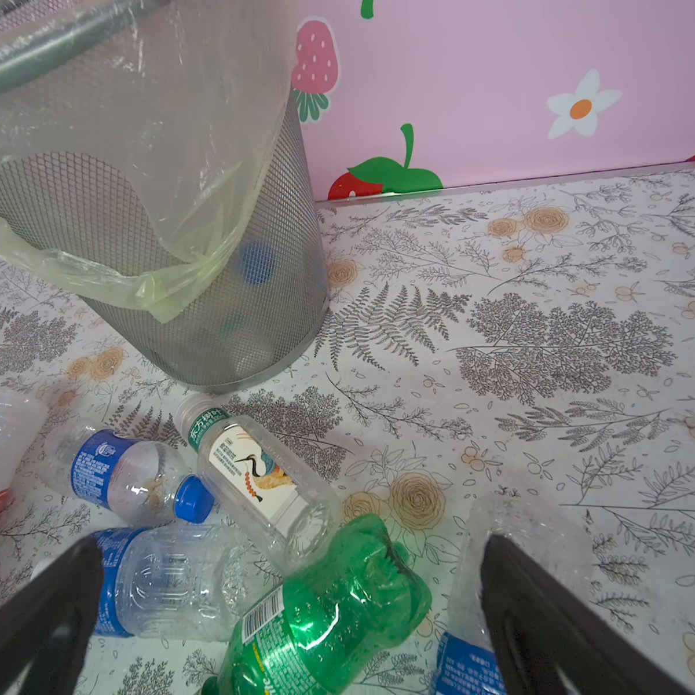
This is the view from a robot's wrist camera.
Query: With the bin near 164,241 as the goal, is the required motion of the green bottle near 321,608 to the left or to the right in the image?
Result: Left
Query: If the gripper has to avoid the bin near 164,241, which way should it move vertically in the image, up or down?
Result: Down
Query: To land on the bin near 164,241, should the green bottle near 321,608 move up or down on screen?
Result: Up
